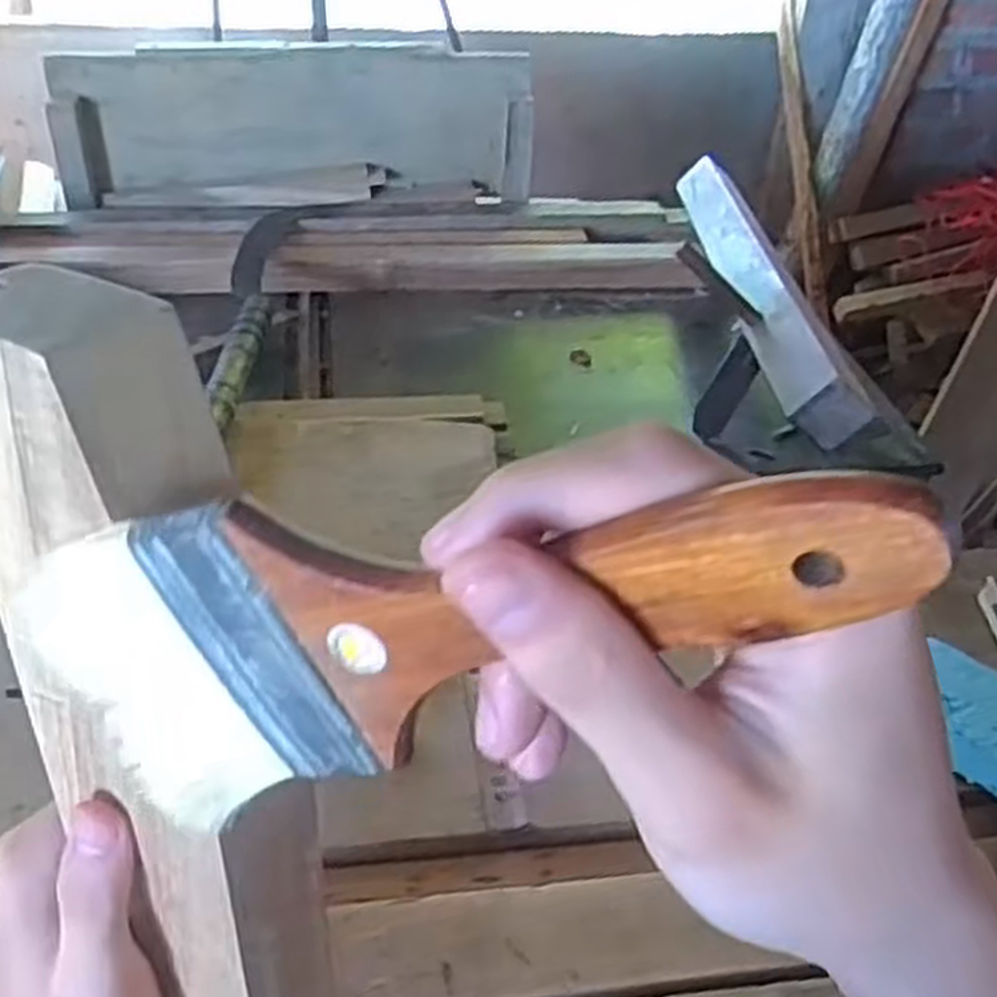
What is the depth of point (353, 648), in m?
0.190
